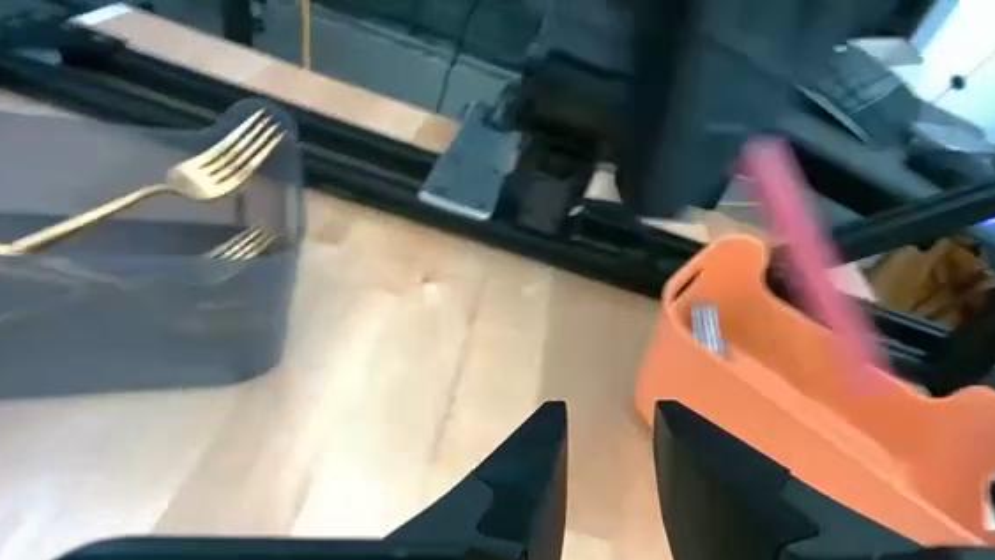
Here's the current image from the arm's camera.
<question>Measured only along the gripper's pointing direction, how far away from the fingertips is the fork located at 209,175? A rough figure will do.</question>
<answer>Roughly 20 centimeters.</answer>
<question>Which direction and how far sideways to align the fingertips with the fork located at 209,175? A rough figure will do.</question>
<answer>Best guess: 19 centimeters left.</answer>
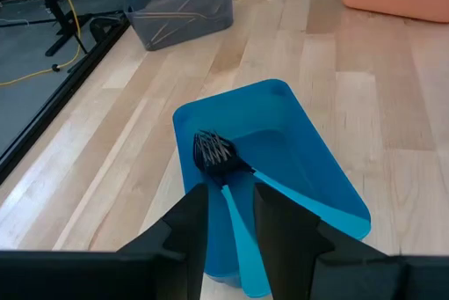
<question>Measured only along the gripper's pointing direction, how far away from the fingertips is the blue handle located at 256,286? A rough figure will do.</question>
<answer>Roughly 5 centimeters.</answer>
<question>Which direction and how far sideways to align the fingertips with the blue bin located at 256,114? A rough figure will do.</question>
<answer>Best guess: 5 centimeters right.</answer>
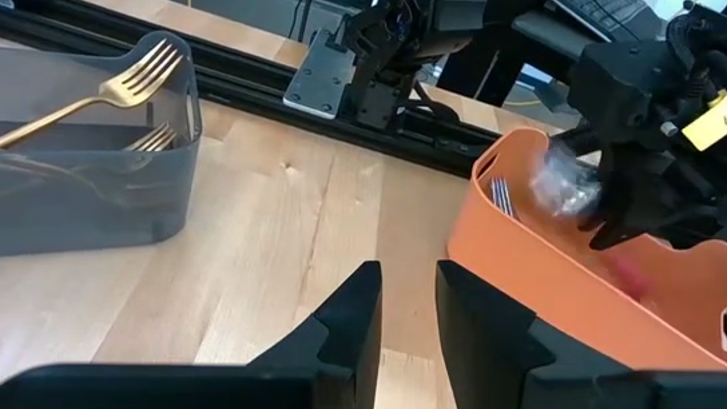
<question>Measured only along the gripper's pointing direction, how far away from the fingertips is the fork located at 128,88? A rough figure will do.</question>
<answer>Roughly 21 centimeters.</answer>
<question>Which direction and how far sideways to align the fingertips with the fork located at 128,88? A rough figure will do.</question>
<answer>Best guess: 17 centimeters left.</answer>
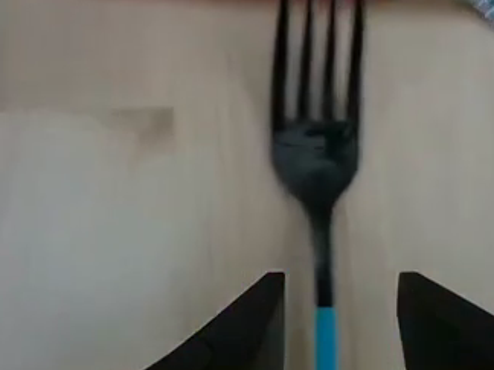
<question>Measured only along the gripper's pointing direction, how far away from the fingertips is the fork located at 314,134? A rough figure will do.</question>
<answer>Roughly 4 centimeters.</answer>
